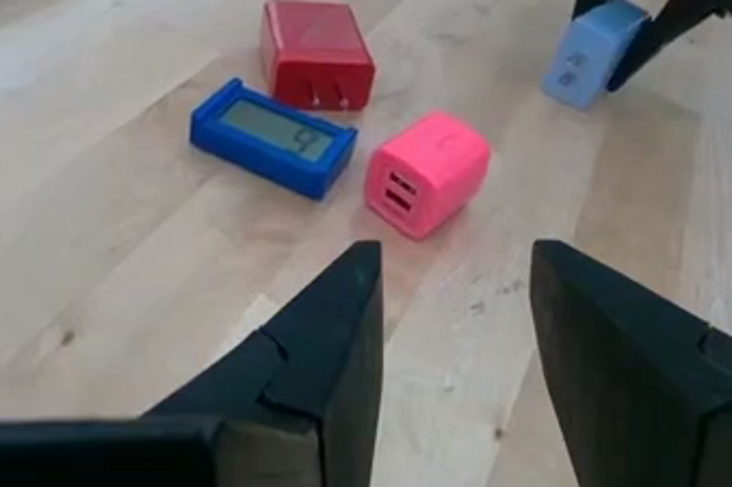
The horizontal direction the small screen must move in the image to reach the pink block at (x=427, y=169) is right.
Toward the red block at (x=319, y=53), the small screen at (x=269, y=135) needs a camera-frame move of 18 millimetres right, 38 millimetres up and 28 millimetres forward.
In image terms, the vertical direction the red block at (x=319, y=53) must move to reach the pink block at (x=427, y=169) is down.
